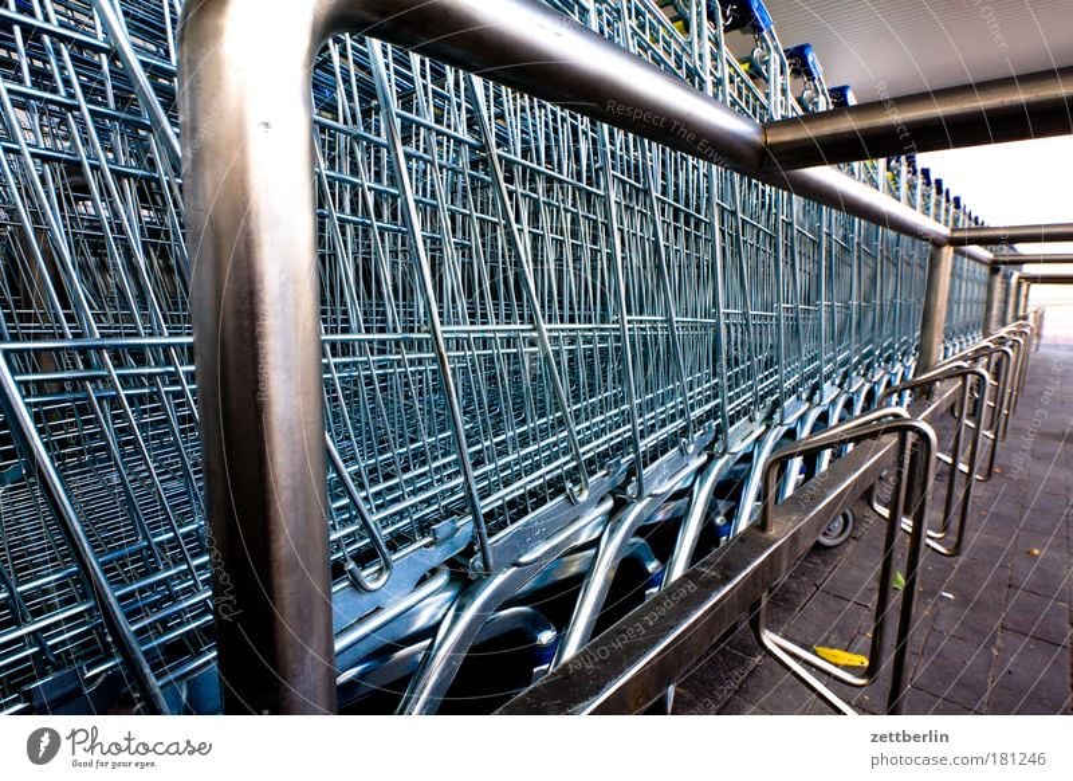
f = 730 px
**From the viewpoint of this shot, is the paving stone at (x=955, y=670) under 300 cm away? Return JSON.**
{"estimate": true}

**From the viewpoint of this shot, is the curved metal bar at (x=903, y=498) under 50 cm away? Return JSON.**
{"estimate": false}

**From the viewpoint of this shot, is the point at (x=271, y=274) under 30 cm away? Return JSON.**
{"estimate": false}

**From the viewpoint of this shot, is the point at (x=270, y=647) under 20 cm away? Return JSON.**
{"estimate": false}

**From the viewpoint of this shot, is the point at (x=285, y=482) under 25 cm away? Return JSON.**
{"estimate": false}

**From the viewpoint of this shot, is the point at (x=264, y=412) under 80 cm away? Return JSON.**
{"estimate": true}

